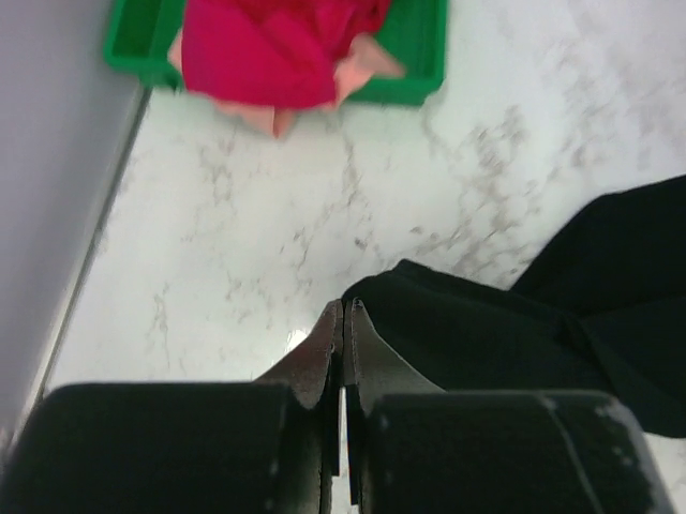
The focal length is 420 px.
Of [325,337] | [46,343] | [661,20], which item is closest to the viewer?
[325,337]

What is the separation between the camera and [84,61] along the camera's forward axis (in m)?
0.462

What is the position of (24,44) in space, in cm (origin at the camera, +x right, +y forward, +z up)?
(-30.5, 39.0, 20.1)

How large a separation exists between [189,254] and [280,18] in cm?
25.9

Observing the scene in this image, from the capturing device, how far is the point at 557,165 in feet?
1.559

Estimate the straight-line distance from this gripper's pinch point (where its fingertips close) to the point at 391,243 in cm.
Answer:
31.6

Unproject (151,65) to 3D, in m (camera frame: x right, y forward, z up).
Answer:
(-0.213, 0.449, 0.208)

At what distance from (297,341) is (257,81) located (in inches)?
10.14

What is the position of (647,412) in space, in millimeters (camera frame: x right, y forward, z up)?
(275, 382, -142)

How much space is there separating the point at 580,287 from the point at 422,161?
213 millimetres

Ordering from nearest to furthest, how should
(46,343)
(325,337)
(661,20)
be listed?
1. (325,337)
2. (46,343)
3. (661,20)

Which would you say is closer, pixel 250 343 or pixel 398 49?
pixel 250 343

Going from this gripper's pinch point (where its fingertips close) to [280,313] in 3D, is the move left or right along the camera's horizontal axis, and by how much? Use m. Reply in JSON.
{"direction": "left", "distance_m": 0.071}

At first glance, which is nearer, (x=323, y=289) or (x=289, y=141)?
(x=323, y=289)

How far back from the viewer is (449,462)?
30 millimetres

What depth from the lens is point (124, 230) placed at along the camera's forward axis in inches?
18.53

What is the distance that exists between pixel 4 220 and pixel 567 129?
60.8 centimetres

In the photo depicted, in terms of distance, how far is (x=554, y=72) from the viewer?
501 millimetres

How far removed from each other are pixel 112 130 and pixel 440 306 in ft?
1.434

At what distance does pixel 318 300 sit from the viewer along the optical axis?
1.470ft

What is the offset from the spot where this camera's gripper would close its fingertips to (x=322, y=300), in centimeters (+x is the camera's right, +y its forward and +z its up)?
(-2.7, 29.9, -2.6)

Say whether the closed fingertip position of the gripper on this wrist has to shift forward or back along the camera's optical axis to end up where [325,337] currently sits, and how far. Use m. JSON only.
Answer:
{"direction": "back", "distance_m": 0.045}

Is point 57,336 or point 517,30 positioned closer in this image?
point 57,336

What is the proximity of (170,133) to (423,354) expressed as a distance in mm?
385

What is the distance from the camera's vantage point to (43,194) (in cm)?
44.5

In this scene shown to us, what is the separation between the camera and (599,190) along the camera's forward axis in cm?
46.7

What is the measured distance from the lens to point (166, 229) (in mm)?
469
